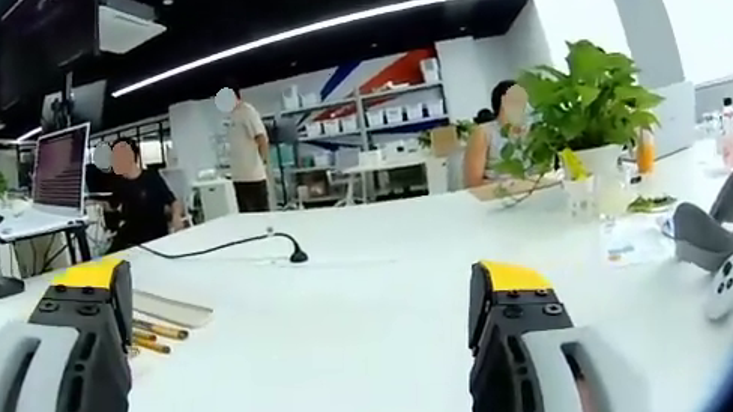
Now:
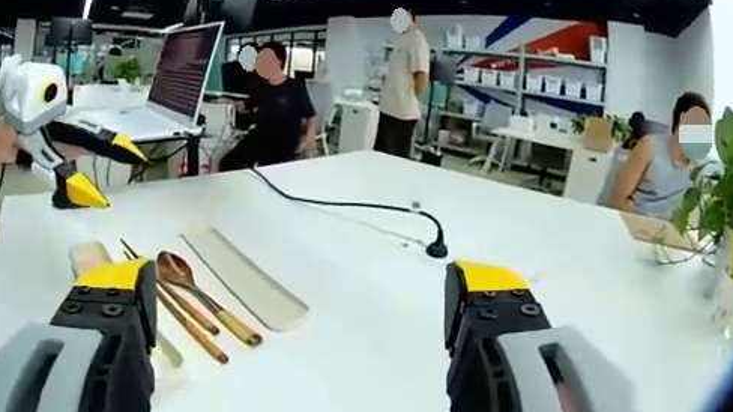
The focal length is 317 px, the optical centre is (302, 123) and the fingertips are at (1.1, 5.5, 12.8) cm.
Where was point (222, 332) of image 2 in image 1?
[158, 338]
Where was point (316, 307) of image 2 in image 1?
[217, 309]
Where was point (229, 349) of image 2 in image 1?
[167, 345]
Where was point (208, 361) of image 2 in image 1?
[155, 355]
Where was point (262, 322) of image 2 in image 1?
[183, 325]
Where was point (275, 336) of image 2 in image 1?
[196, 330]
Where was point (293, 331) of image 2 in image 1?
[207, 324]
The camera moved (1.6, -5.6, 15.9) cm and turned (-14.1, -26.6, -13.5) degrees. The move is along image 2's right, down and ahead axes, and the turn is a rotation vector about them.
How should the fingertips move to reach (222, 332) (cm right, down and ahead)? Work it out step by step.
In image 1: (158, 338)
Lens distortion: noticeable, but triangulation still works here
With the camera's turn undone = (158, 338) rotated by (14.1, 26.6, 13.5) degrees = (292, 208)
Shift in y = 208 − 332 = -124 px
Pixels from centre = 208 − 123 = 85 px
Depth = (focal length × move down − pixels from centre × move ahead) ÷ shift = (317 × (-5.6) − 85 × 15.9) ÷ (-124) = (-1775.2 − 1351.5) ÷ (-124) = -3126.7 ÷ (-124) = 25.2 cm
Right of the camera ≈ -7.7 cm
Down from the camera ≈ 20.3 cm
From the fingertips = (right, down, depth) − fingertips = (-7.7, 20.3, 25.2) − (1.1, 5.5, 12.8) = (-8.8, 14.8, 12.4) cm
If I closed now, would that point be between the fingertips? no
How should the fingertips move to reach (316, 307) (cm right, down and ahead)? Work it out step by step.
In image 1: (217, 309)
Lens distortion: noticeable, but triangulation still works here
With the camera's turn undone = (217, 309) rotated by (14.1, 26.6, 13.5) degrees = (340, 206)
Shift in y = 206 − 307 = -101 px
Pixels from centre = 206 − 123 = 83 px
Depth = (focal length × move down − pixels from centre × move ahead) ÷ shift = (317 × (-5.6) − 83 × 15.9) ÷ (-101) = (-1775.2 − 1319.7) ÷ (-101) = -3094.9 ÷ (-101) = 30.6 cm
Right of the camera ≈ 1.5 cm
Down from the camera ≈ 20.2 cm
From the fingertips = (right, down, depth) − fingertips = (1.5, 20.2, 30.6) − (1.1, 5.5, 12.8) = (0.4, 14.7, 17.8) cm
If I closed now, would that point be between the fingertips? no
